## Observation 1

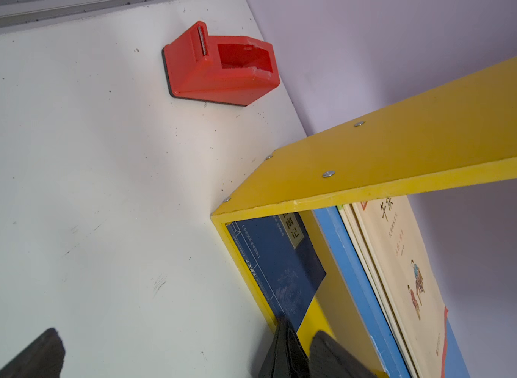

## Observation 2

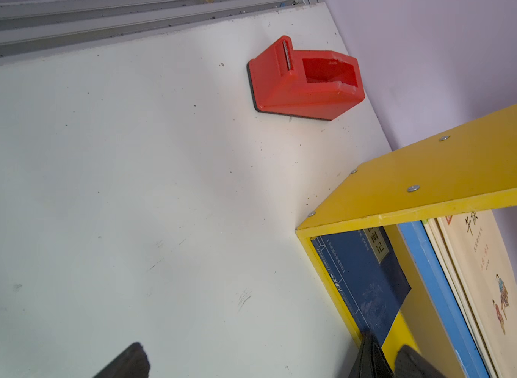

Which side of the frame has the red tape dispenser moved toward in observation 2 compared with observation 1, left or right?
right
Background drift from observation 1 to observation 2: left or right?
right
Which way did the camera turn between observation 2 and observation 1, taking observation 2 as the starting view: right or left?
right
